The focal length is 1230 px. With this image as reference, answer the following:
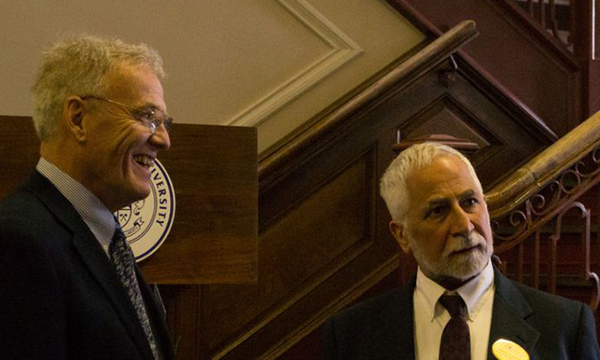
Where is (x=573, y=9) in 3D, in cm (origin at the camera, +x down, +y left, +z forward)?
(-91, -146, 655)

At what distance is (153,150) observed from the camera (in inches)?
98.1

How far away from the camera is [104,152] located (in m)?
2.41

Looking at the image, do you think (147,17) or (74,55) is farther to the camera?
(147,17)

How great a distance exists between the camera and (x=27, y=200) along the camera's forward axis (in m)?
2.30

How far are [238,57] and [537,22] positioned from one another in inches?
66.2

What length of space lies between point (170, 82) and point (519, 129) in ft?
5.89

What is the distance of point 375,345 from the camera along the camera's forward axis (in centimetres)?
274

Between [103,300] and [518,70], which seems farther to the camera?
[518,70]

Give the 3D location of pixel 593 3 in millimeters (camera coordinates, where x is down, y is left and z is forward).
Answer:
(-940, -1555, 6484)

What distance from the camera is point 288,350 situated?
534cm

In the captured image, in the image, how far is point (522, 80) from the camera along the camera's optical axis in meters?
6.29

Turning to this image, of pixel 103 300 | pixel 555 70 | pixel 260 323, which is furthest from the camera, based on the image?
pixel 555 70

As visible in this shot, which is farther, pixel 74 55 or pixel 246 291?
pixel 246 291

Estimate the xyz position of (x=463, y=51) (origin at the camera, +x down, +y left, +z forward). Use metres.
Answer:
(-0.64, -0.81, 6.08)

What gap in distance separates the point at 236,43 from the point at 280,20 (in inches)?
9.6

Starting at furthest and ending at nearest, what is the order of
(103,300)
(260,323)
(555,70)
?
1. (555,70)
2. (260,323)
3. (103,300)

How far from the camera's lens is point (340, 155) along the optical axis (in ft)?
18.4

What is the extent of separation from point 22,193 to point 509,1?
14.0 feet

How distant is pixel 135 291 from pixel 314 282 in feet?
10.1

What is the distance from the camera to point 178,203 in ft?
10.4

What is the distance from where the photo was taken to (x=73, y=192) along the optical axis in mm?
2396

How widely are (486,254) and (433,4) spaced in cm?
346
